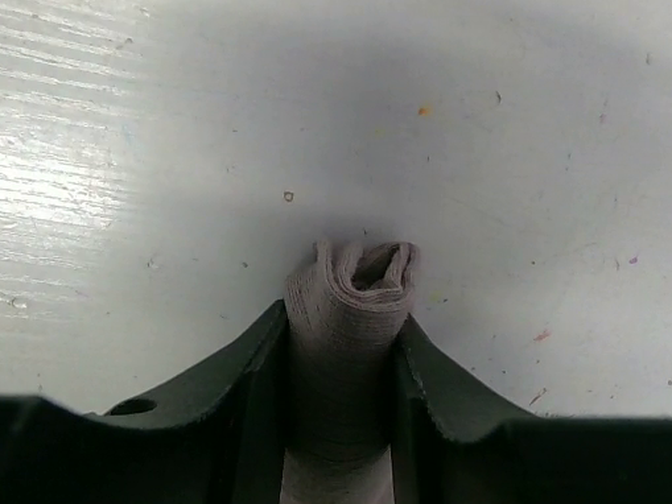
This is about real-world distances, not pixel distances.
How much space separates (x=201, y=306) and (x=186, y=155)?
0.137 feet

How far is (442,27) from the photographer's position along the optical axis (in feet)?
0.41

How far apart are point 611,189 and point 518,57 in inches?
2.09

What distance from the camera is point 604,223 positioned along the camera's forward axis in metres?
0.16

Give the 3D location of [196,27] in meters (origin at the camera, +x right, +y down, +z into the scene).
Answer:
(-0.031, -0.050, 0.116)

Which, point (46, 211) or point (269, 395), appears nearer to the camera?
point (269, 395)

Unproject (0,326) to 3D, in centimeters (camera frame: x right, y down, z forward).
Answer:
(-8.5, 1.9, 13.4)

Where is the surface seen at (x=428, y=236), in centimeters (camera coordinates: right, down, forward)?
(2.7, -0.4, 14.8)

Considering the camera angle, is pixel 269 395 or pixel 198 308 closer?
pixel 269 395

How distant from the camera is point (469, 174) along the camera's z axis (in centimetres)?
14.2

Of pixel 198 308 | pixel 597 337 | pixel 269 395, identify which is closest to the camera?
pixel 269 395

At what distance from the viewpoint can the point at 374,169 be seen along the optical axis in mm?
137

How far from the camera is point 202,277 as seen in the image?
0.14 m

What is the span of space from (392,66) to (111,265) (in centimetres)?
8.7

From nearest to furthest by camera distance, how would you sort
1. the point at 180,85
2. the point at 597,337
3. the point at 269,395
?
the point at 269,395 < the point at 180,85 < the point at 597,337

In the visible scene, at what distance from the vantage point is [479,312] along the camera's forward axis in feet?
0.53

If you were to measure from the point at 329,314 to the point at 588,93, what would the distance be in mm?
94

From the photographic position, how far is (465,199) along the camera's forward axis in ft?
0.48

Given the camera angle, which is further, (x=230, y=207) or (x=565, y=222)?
(x=565, y=222)

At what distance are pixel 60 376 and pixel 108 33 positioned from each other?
0.296ft

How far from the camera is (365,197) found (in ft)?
0.46

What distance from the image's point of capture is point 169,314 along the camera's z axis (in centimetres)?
14.2

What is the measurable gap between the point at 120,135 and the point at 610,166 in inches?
5.32
